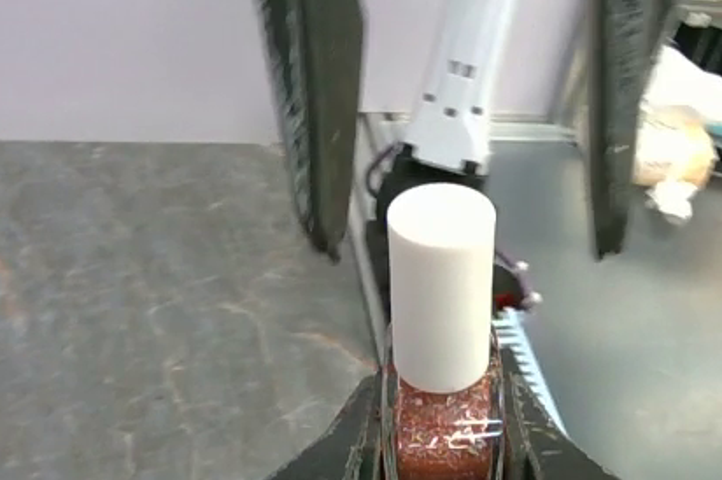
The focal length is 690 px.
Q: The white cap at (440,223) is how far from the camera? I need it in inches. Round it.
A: 4 inches.
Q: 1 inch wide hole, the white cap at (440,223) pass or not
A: Yes.
